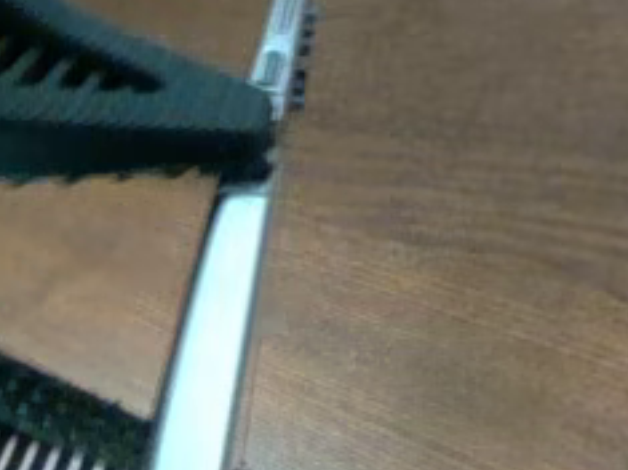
How far is it from the point at x=6, y=129 over to the point at x=615, y=132? Give it in m. No need to be exact. Return JSON.

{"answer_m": 0.23}

What's the distance from my viewpoint to the point at x=244, y=455? Give it in m. No need to be exact. Return JSON.

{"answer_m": 0.32}

Does the point at x=487, y=273 fall at a range of less than 0.2 metres from the camera? Return JSON.

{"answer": false}

How much extra distance from the camera does the point at x=60, y=308 have compared with the point at x=6, y=129? Give it in m. No need to be exact. Return JSON.

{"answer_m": 0.31}

Please tell me the depth of the point at x=613, y=364 as seen from the camera. Give it in m. No need to be exact. Return JSON.

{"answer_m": 0.27}

Please tell me the depth of the point at x=597, y=439 as seen from the camera. Give it in m. No need to be exact. Return JSON.

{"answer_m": 0.26}

How far does the camera sit from the point at x=615, y=132? Give it in m. No need to be exact. Return JSON.

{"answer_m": 0.29}

